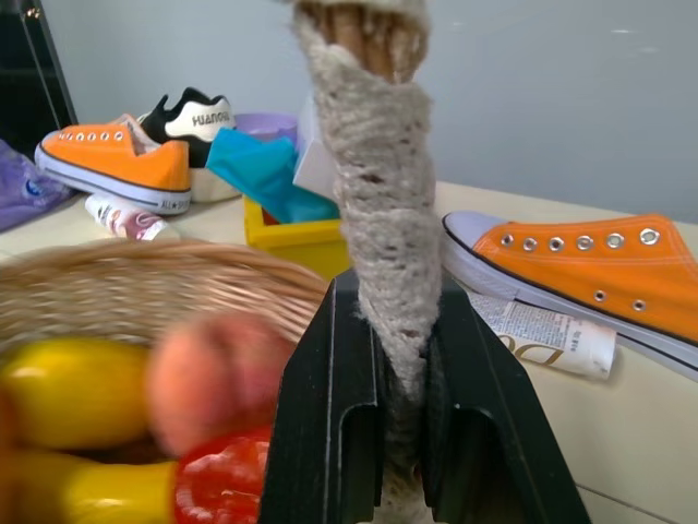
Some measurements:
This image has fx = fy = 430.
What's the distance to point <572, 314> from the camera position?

300 mm

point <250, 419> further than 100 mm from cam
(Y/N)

Y

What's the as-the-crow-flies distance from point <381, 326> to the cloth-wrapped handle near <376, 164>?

23 mm

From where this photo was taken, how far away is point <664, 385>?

264 mm

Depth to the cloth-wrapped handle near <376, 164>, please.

59 mm

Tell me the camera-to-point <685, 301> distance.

257 mm

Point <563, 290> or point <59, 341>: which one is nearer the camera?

point <59, 341>

